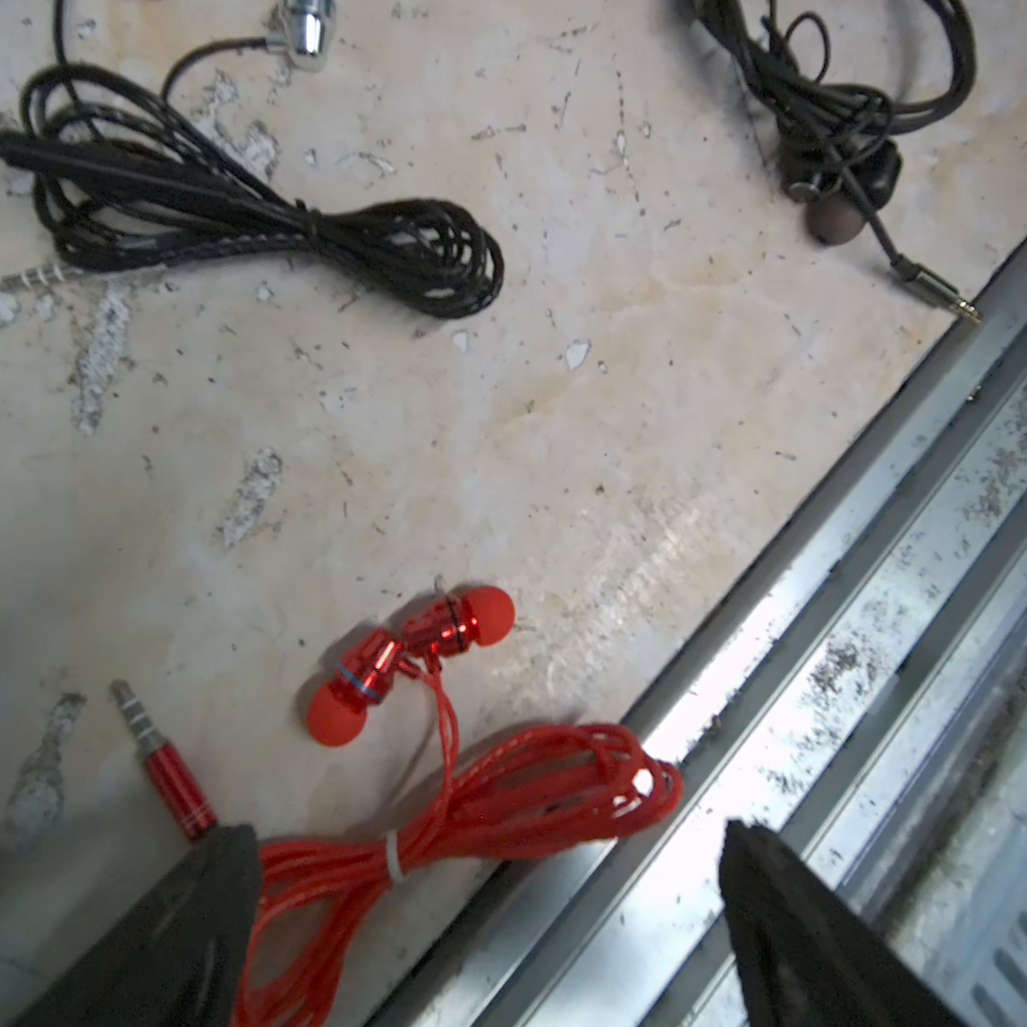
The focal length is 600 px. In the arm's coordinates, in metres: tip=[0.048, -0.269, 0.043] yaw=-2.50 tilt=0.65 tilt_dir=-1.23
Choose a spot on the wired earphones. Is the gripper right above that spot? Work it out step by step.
Wired earphones: pixel (542, 791)
Where the gripper would land: (471, 800)
Error right in the image: about 0.015 m
Error up in the image: about 0.001 m
Image right, in the arm's axes = (cos(yaw), sin(yaw)) = (cos(-2.50), sin(-2.50)) = (-0.801, -0.598)
Image up, in the arm's axes = (-sin(yaw), cos(yaw)) = (0.598, -0.801)
Move = error right * image right + error up * image up = 0.015 * (-0.801, -0.598) + 0.001 * (0.598, -0.801) = (-0.011, -0.010) m
New position = tip + move = (0.048, -0.269) + (-0.011, -0.010) = (0.037, -0.279) m
Distance to move = sqrt((-0.011)^2 + (-0.010)^2) = 0.015 m
Lined up (within 0.02 m)? 0.015 < 0.02, so yes
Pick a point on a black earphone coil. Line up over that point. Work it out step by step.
Black earphone coil: pixel (247, 216)
Where the gripper would land: (471, 800)
Error right in the image: about -0.046 m
Error up in the image: about 0.108 m
Image right, in the arm's axes = (cos(yaw), sin(yaw)) = (cos(-2.50), sin(-2.50)) = (-0.801, -0.598)
Image up, in the arm's axes = (-sin(yaw), cos(yaw)) = (0.598, -0.801)
Move = error right * image right + error up * image up = -0.046 * (-0.801, -0.598) + 0.108 * (0.598, -0.801) = (0.101, -0.059) m
New position = tip + move = (0.048, -0.269) + (0.101, -0.059) = (0.149, -0.328) m
Distance to move = sqrt(0.101^2 + (-0.059)^2) = 0.117 m
Lined up to begin with (within 0.02 m)? 0.117 >= 0.02, so no
